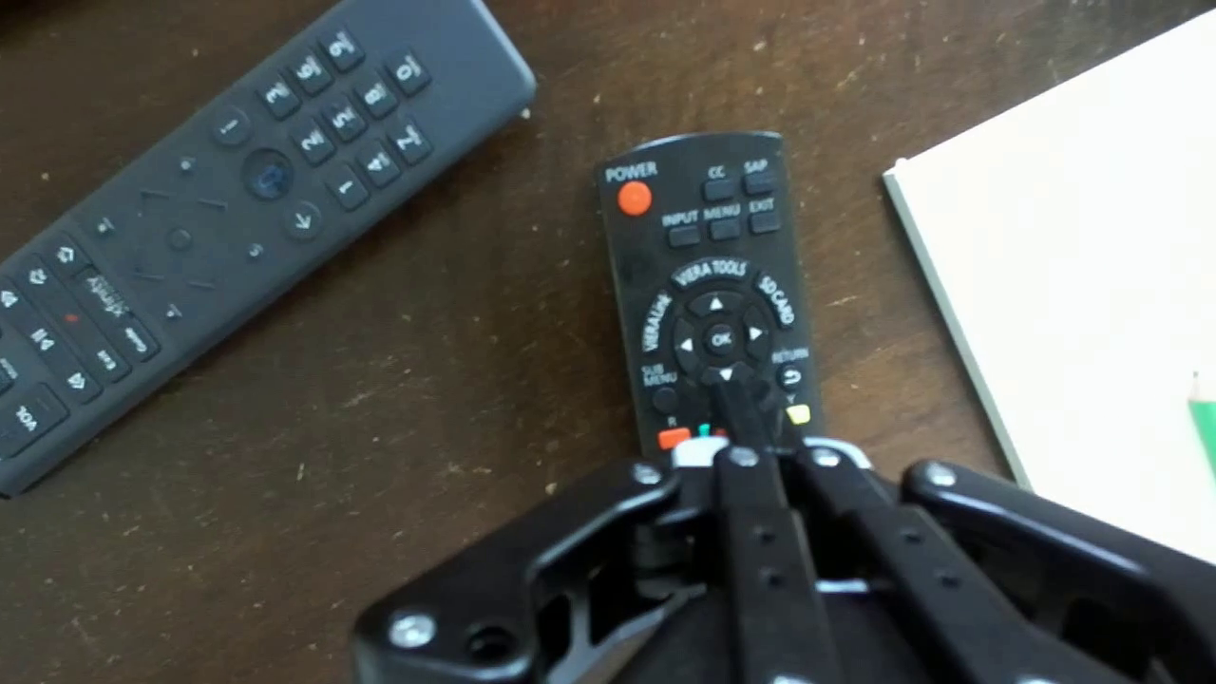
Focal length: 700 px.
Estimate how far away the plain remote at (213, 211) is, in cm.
16.2
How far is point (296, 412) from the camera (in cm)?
19.3
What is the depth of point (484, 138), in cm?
17.0
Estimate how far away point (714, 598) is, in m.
0.09
